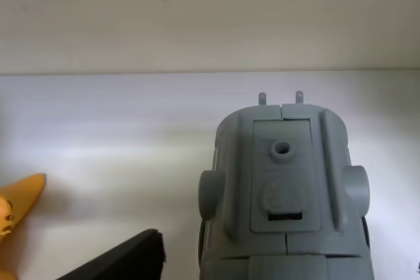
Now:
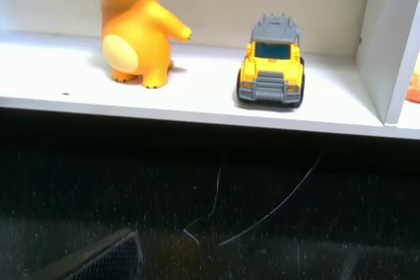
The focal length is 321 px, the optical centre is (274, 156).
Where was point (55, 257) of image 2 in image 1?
out of view
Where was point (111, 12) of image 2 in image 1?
out of view
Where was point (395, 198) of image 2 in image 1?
out of view
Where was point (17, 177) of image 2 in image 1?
out of view
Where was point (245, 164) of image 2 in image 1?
out of view
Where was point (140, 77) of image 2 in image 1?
out of view
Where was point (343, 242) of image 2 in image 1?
out of view
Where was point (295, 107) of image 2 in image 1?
out of view
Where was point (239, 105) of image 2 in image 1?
out of view
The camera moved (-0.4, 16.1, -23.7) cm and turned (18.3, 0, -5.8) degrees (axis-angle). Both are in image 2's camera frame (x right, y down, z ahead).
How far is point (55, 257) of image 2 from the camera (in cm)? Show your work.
In image 1: out of view, so can't triangulate
Depth by eye ~ 26.3 cm
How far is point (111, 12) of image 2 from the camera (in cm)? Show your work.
In image 1: out of view, so can't triangulate
Depth by eye ~ 29.1 cm
